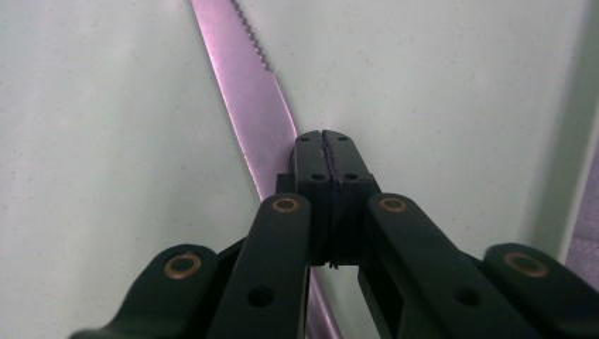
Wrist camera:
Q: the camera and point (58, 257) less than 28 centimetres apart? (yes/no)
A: yes
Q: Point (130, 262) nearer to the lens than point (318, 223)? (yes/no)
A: no
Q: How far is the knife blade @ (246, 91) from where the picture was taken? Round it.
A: roughly 12 centimetres
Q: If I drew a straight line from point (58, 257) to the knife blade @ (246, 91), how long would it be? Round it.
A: roughly 10 centimetres
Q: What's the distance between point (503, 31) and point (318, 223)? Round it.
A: roughly 11 centimetres
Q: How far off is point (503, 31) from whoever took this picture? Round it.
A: roughly 12 centimetres
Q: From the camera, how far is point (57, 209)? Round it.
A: roughly 12 centimetres
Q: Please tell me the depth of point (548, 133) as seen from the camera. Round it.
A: roughly 11 centimetres
